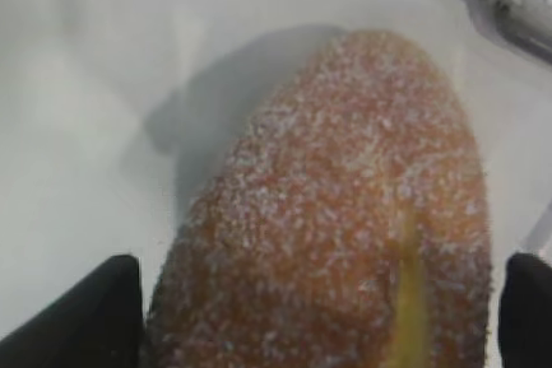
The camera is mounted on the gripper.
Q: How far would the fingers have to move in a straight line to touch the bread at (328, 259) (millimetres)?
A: 26
